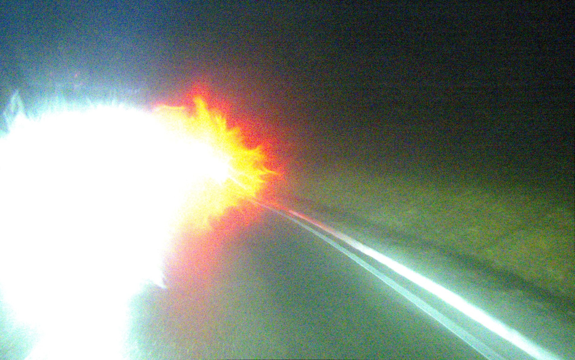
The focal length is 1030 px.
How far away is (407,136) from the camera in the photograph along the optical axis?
32.9 m

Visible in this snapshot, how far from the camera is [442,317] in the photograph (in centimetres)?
1009

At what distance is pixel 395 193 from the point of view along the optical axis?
82.5ft

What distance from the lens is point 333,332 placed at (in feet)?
30.0

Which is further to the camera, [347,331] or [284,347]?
[347,331]

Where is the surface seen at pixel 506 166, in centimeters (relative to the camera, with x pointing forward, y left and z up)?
(1966, -423, 18)

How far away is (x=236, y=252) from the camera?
1608cm

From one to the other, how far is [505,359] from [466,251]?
26.1ft

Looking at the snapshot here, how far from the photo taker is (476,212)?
17.8 meters

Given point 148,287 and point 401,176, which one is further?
point 401,176

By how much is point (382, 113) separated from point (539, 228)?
23.6m

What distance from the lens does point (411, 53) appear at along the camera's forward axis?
3605 cm

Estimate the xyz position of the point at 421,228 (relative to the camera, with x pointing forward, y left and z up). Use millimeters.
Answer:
(19056, -2518, -959)

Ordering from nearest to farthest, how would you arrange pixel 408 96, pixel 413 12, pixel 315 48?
1. pixel 413 12
2. pixel 408 96
3. pixel 315 48

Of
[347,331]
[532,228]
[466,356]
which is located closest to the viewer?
[466,356]

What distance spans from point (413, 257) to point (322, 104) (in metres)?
35.5

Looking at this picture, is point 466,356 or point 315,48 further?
point 315,48

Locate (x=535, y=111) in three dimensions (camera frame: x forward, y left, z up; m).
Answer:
(22.68, -5.52, 1.42)

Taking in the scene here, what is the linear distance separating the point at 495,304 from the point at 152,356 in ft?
11.4

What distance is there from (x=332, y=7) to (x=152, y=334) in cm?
3394

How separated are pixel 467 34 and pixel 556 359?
75.9 feet

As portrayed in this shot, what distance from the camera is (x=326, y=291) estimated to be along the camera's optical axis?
38.5ft

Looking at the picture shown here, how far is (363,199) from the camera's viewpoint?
88.7 ft
